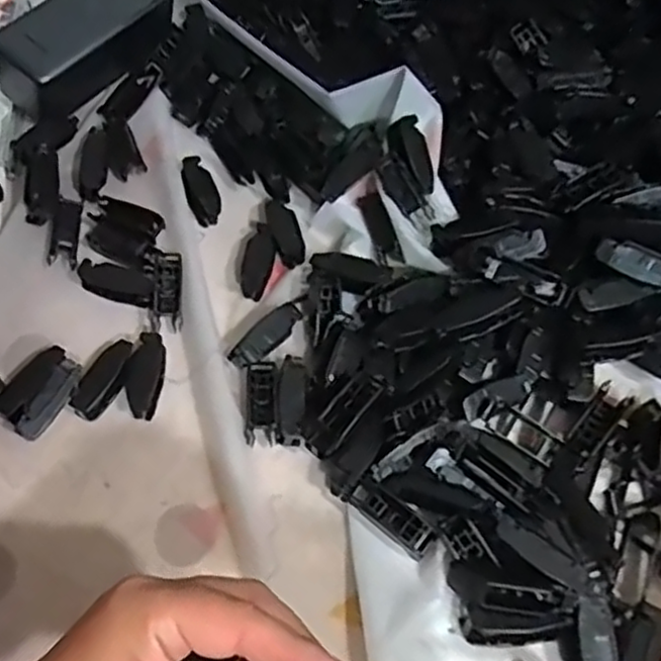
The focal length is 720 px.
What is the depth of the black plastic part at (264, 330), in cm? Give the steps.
Opposite edges: (234, 364), (298, 307)
Actual span ≈ 5.0 cm
Span in pixels = sqrt((298 - 234)^2 + (364 - 307)^2) = 86 px
Depth = focal length * actual span / span in pixels = 720 * 5.0 / 86 = 41.9 cm
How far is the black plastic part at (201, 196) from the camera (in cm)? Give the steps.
Opposite edges: (187, 156), (213, 226)
Actual span ≈ 5.0 cm
Span in pixels = sqrt((213 - 187)^2 + (226 - 156)^2) = 75 px
Depth = focal length * actual span / span in pixels = 720 * 5.0 / 75 = 48.0 cm
